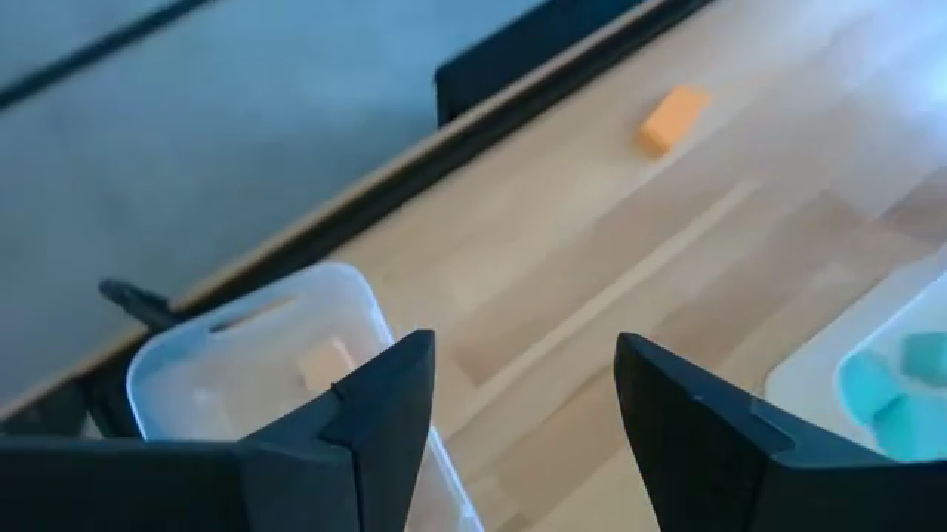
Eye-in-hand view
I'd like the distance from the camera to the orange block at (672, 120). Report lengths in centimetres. 41.7 centimetres, roughly.
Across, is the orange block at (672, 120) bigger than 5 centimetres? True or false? false
